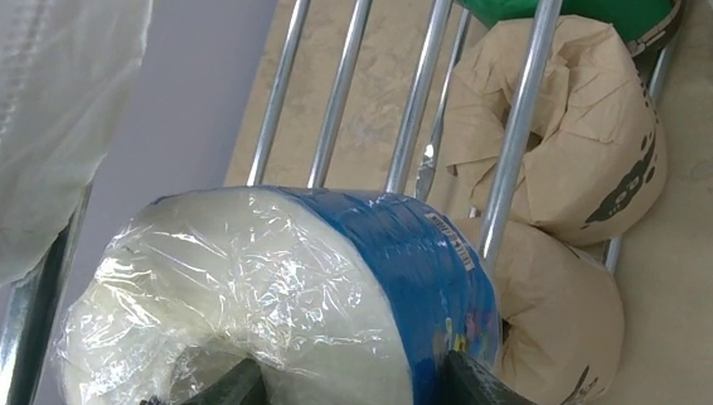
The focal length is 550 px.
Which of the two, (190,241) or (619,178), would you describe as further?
(619,178)

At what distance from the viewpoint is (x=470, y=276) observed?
166 mm

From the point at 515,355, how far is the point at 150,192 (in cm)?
55.1

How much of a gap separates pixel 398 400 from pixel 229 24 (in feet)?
2.197

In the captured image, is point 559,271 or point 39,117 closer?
point 39,117

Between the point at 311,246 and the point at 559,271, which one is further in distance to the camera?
the point at 559,271

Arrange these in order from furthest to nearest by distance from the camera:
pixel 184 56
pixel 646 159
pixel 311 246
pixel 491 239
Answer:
pixel 184 56, pixel 646 159, pixel 491 239, pixel 311 246

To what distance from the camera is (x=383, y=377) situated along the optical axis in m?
0.115

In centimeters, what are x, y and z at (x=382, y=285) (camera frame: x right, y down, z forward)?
(0.6, 1.8, 11.8)

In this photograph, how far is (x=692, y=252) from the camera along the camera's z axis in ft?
1.101

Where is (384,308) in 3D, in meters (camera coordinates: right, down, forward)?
(0.006, 0.023, 0.116)

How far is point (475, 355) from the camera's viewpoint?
160 mm

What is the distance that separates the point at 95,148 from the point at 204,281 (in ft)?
0.161

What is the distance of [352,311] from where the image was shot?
0.386 ft

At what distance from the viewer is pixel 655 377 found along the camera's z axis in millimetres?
334

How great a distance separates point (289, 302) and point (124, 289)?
0.144ft

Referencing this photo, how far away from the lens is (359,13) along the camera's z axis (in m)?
0.308

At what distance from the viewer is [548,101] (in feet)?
0.904

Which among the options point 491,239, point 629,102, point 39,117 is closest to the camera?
point 39,117

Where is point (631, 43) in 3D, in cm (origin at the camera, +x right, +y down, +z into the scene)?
(16.8, -9.7, 33.0)

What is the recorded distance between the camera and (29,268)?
101mm

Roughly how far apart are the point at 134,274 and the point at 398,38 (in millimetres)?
465

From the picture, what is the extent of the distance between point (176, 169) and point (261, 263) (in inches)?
24.07
